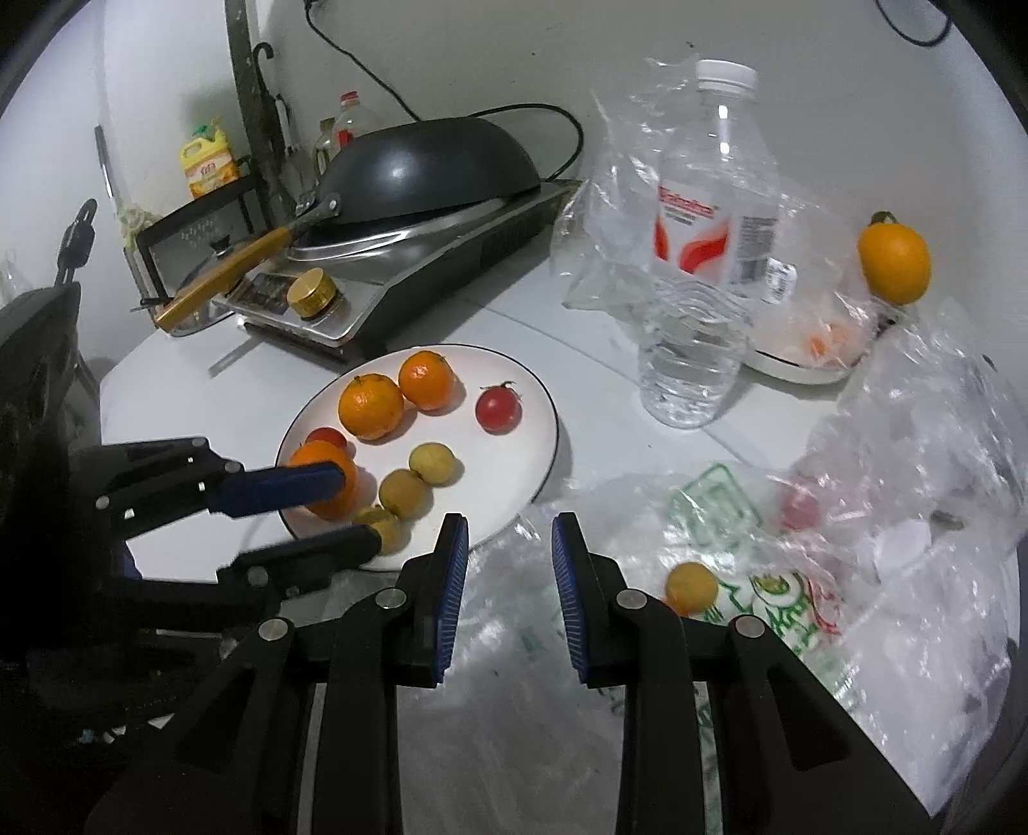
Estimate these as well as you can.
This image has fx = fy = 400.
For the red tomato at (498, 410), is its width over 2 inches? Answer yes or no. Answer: No.
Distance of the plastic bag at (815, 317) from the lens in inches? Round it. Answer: 9 inches.
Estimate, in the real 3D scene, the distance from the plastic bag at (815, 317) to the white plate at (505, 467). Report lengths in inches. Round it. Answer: 10 inches.
